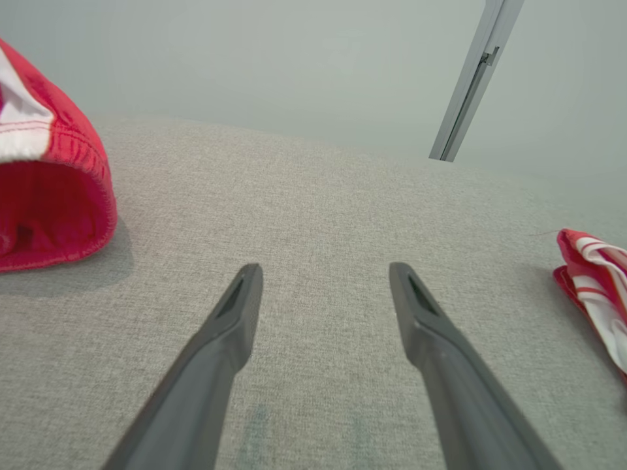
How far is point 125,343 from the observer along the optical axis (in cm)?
17.1

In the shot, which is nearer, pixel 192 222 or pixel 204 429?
pixel 204 429

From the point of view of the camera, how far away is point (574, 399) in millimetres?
174

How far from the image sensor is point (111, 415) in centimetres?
14.8

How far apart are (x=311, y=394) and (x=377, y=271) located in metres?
0.097

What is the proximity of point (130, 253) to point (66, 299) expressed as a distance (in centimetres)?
4.4

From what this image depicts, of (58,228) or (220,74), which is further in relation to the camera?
(220,74)

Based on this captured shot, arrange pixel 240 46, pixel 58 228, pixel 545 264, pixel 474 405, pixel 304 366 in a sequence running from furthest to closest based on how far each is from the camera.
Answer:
pixel 240 46
pixel 545 264
pixel 58 228
pixel 304 366
pixel 474 405

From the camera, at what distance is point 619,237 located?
1.047 ft

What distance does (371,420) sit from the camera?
6.20 inches

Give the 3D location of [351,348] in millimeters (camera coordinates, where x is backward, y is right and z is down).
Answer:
(-183, 22, 64)

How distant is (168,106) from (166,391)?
2.430 ft

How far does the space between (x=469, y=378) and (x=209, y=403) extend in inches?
2.08

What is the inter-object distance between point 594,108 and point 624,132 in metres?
0.101

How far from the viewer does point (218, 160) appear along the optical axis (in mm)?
341

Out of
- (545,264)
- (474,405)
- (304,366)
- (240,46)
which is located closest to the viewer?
(474,405)

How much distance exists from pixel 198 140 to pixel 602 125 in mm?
832

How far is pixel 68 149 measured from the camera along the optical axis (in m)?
0.148

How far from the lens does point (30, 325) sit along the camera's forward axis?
0.174 metres

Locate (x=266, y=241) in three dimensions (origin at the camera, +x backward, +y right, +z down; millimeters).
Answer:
(-241, -34, 5)

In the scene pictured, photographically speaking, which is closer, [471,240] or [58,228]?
[58,228]

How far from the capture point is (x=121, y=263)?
210mm

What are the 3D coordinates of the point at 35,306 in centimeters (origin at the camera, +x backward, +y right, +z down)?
(-18.2, -15.2, 3.9)
